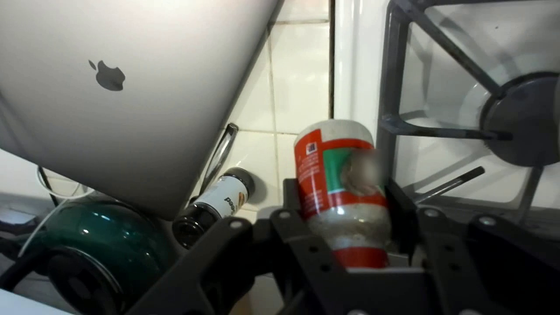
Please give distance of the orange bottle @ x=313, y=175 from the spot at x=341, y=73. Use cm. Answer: 18.5 cm
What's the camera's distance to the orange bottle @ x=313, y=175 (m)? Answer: 0.154 m
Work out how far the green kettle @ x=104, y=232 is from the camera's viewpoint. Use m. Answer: 0.442 m
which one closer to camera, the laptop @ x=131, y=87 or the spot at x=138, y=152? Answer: the laptop @ x=131, y=87
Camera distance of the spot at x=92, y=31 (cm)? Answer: 31.8 cm
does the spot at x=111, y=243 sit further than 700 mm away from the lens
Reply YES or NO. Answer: NO
